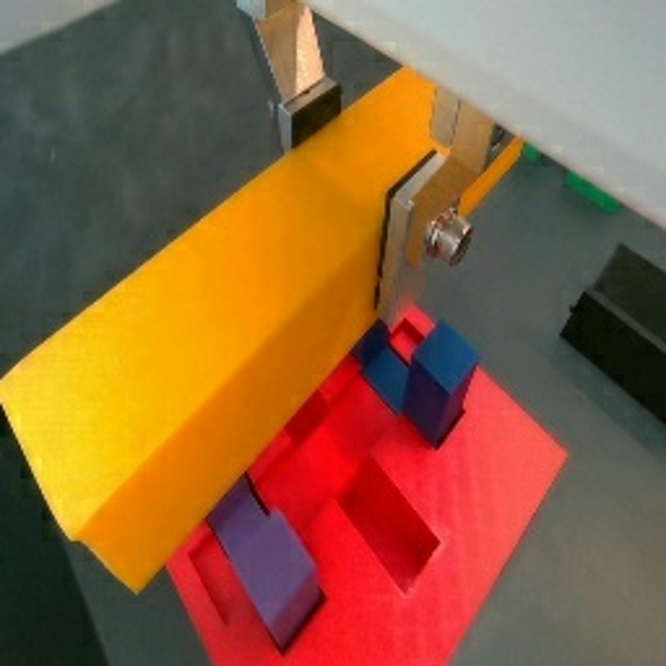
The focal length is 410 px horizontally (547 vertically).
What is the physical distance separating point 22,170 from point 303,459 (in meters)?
0.298

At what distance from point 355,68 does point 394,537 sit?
40.5 centimetres

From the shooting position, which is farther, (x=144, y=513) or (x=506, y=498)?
(x=506, y=498)

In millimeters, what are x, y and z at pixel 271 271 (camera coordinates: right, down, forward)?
(-15, -14, 117)

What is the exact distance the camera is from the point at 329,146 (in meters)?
0.146

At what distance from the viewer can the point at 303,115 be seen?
0.142 meters

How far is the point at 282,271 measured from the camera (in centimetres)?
11.7

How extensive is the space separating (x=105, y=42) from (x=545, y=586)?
0.493 metres

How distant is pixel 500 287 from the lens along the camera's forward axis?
413 mm

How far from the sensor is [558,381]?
0.362 metres

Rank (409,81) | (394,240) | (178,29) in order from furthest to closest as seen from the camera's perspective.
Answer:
(178,29)
(409,81)
(394,240)

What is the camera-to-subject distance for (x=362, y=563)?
247 millimetres

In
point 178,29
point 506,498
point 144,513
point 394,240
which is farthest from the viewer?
point 178,29

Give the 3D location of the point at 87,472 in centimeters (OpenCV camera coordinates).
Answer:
(-5.2, 2.2, 8.8)

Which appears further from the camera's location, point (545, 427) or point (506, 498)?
point (545, 427)

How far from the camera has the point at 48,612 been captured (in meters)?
0.251

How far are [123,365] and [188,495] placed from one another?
0.031m

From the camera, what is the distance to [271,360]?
4.41 inches

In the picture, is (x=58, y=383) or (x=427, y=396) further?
(x=427, y=396)

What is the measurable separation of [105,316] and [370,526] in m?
0.240

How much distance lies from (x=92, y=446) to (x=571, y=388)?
380 mm

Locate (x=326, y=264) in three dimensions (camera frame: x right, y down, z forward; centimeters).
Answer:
(0.0, -1.6, 11.9)

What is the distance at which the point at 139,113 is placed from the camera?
1.248ft
